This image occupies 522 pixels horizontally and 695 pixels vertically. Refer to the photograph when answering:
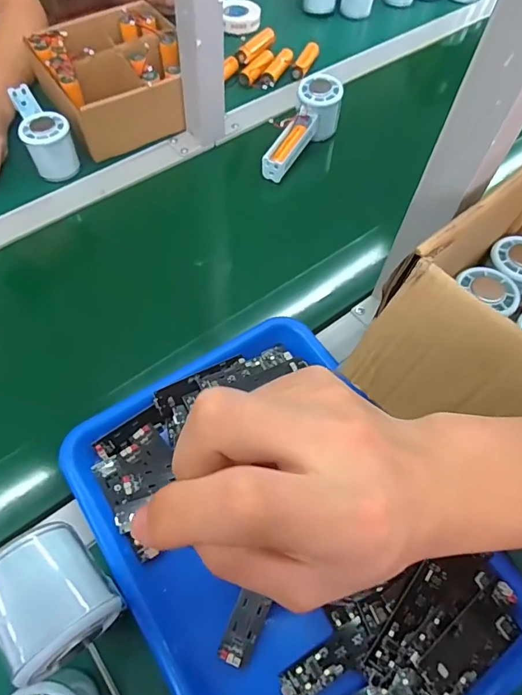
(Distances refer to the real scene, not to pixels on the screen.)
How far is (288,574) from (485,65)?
310 millimetres

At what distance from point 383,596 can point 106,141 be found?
1.914ft

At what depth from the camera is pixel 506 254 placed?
1.482ft

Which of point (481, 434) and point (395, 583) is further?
point (395, 583)

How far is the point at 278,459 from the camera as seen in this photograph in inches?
5.64

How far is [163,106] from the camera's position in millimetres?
590

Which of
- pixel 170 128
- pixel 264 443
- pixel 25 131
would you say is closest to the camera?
pixel 264 443

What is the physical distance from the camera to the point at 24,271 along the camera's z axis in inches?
43.52

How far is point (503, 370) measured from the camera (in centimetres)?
28.3

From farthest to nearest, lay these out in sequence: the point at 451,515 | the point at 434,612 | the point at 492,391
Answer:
the point at 434,612 > the point at 492,391 > the point at 451,515

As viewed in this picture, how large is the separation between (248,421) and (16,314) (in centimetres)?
126.8

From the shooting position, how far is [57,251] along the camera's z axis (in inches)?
41.98

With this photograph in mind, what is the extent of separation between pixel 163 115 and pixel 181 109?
2.6 cm

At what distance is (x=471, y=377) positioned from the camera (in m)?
0.297

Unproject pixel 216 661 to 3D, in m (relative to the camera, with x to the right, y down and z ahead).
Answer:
(-0.031, 0.222, 0.312)

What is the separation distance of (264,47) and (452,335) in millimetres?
615

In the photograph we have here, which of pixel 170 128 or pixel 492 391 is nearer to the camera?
pixel 492 391

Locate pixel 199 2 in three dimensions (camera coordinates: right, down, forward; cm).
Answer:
(-6.4, -35.2, 48.0)

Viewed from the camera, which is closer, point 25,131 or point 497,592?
point 497,592

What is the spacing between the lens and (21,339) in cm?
124.7

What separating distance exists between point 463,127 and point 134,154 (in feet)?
1.409

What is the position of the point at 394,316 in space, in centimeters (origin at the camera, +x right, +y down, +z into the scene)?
(9.1, -2.1, 31.9)

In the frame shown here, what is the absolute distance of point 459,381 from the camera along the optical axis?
30.2 centimetres
